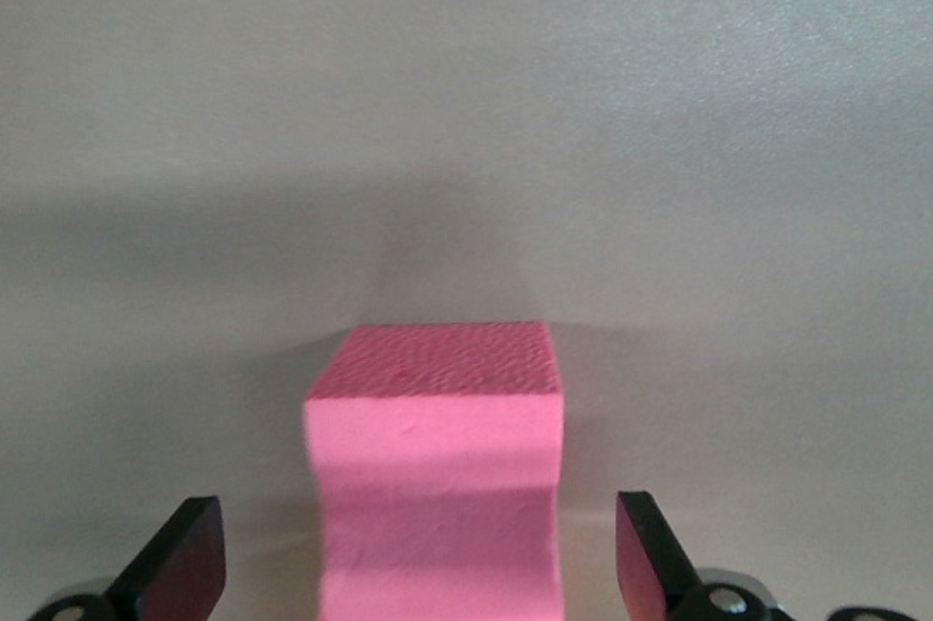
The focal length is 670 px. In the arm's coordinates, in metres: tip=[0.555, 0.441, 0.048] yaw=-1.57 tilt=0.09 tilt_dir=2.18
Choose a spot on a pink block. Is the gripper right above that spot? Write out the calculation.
Pink block: at (435, 468)
Spot straight below the gripper: (420, 506)
Offset right in the picture ≈ 0.006 m
Offset up in the picture ≈ 0.016 m
Picture right, in the arm's axes = (cos(yaw), sin(yaw)) = (cos(-1.57), sin(-1.57)) = (0.001, -1.000)
Picture up, in the arm's axes = (-sin(yaw), cos(yaw)) = (1.000, 0.001)
Move = offset right × picture right + offset up × picture up = 0.006 × (0.001, -1.000) + 0.016 × (1.000, 0.001) = (0.016, -0.006) m
Goal = tip + move = (0.555, 0.441) + (0.016, -0.006) = (0.571, 0.435) m
Distance to move = √(0.016² + (-0.006)²) = 0.017 m
Lined up (within 0.02 m)? 0.017 < 0.02, so yes
